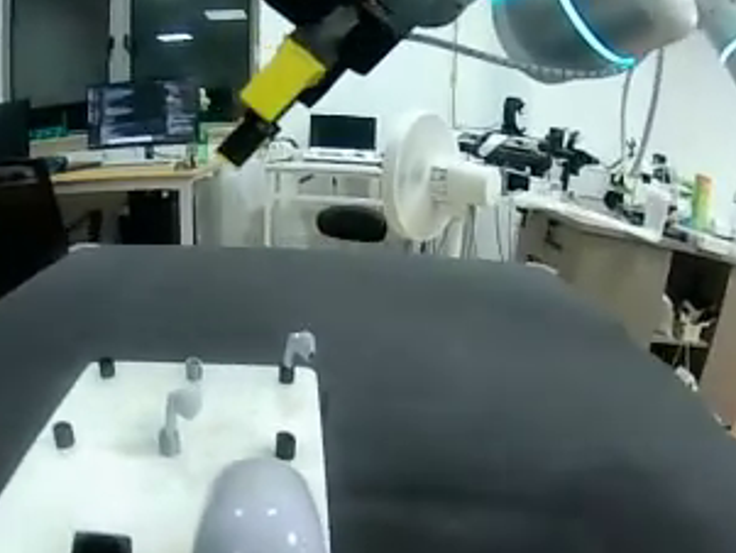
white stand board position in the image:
(128, 500)
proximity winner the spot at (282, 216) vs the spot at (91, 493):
the spot at (91, 493)
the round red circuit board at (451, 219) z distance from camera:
not in view
